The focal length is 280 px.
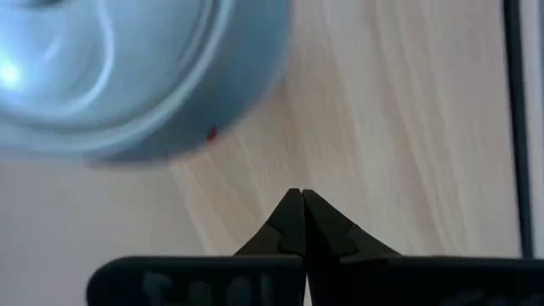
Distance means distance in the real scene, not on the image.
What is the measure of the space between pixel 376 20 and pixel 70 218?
0.23m

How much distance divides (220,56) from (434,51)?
11.2 centimetres

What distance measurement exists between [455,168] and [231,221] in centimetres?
13.9

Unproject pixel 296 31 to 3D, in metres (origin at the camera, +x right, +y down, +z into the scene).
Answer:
(0.011, -0.065, 0.146)

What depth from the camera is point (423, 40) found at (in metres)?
0.14

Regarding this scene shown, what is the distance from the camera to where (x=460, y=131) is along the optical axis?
15.4cm

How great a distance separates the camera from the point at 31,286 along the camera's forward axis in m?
0.20

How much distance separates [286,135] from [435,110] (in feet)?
0.28

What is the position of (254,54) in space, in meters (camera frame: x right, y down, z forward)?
(-0.011, -0.054, 0.150)

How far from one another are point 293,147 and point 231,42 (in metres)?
0.07

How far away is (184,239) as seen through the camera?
0.604 feet

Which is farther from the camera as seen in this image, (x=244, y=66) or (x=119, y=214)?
(x=119, y=214)

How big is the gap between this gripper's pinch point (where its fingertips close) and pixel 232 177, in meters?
0.07

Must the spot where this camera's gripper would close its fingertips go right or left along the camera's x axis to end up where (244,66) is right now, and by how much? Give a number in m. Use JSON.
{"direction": "left", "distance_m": 0.028}

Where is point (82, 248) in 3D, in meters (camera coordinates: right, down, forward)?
(-0.136, 0.067, 0.191)

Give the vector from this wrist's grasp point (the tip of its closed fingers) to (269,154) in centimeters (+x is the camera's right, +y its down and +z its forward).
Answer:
(-1.4, -1.8, 5.6)

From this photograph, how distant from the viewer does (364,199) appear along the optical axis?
6.56 inches

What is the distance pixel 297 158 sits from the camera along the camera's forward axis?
16.3cm

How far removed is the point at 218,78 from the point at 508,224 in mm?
192

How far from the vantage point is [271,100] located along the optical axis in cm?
15.7

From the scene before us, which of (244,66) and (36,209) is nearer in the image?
(244,66)

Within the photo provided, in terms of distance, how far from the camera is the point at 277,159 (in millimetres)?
165

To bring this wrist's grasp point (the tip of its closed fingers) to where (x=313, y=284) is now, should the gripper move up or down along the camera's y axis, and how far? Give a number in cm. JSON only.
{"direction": "down", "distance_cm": 2.1}

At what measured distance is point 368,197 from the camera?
0.17 meters
